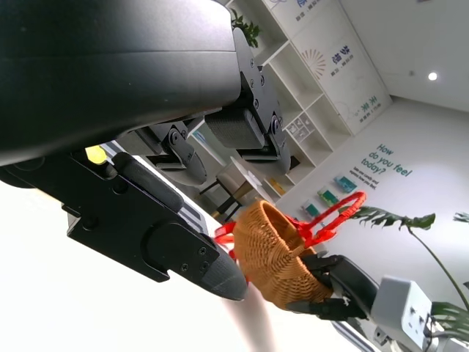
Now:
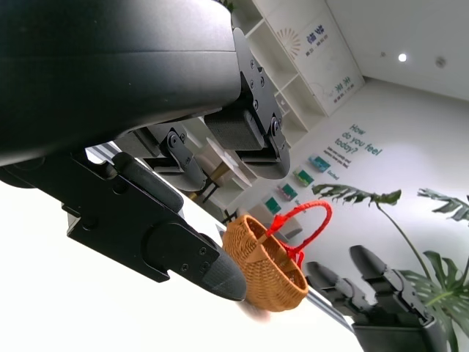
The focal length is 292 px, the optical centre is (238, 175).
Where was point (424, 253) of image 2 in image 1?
[464, 284]
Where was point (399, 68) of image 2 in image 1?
[429, 87]
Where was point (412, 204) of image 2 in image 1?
[448, 229]
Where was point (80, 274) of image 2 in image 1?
[102, 301]
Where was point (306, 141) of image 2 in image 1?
[331, 160]
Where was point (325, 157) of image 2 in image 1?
[350, 177]
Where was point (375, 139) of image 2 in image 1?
[404, 159]
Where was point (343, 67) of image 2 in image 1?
[369, 86]
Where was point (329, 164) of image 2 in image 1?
[355, 185]
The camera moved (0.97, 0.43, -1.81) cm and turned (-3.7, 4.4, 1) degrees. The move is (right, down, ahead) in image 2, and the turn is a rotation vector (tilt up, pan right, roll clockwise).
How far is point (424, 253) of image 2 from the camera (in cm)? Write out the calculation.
In image 1: (464, 284)
Lens distortion: small
With the camera's turn undone = (464, 284) rotated by (3.7, -4.4, -1) degrees = (428, 254)
Parallax in x = 428 − 424 = 4 px, too small to triangulate
Depth ≈ 152.4 cm
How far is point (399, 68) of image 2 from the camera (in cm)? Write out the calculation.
In image 1: (429, 87)
Lens distortion: small
With the camera's turn undone = (429, 87) rotated by (3.7, -4.4, -1) degrees = (400, 67)
Parallax in x = 400 − 399 = 1 px, too small to triangulate
Depth ≈ 342.1 cm
